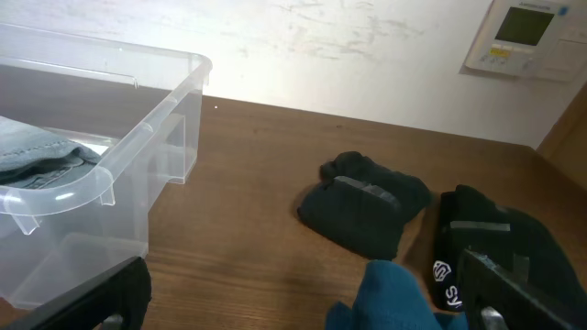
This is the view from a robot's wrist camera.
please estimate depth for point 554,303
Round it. Roughly 6 cm
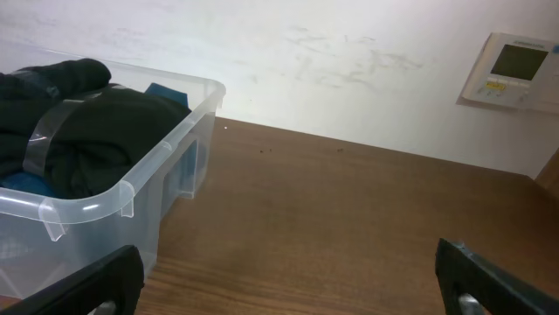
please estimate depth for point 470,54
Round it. Roughly 53 cm
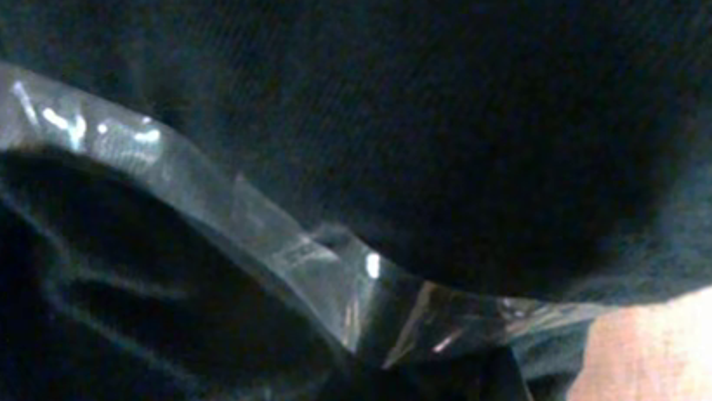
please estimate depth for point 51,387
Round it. Roughly 14 cm
